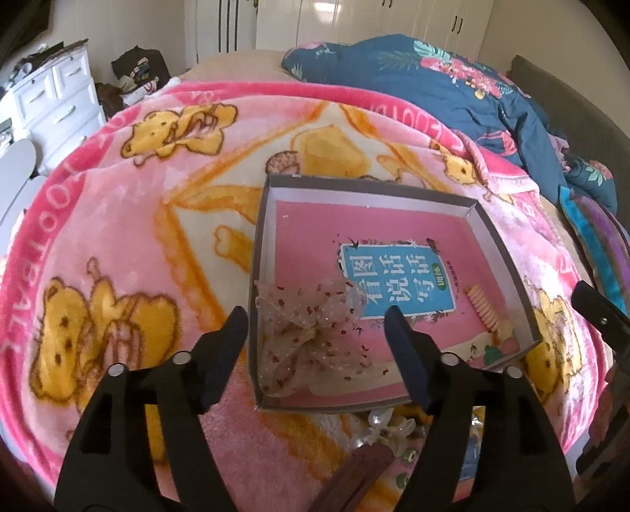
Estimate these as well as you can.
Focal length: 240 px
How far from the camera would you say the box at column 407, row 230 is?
28.7cm
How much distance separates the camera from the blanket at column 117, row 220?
22.6cm
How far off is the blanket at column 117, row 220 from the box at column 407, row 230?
36.5cm
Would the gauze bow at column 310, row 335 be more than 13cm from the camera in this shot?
yes
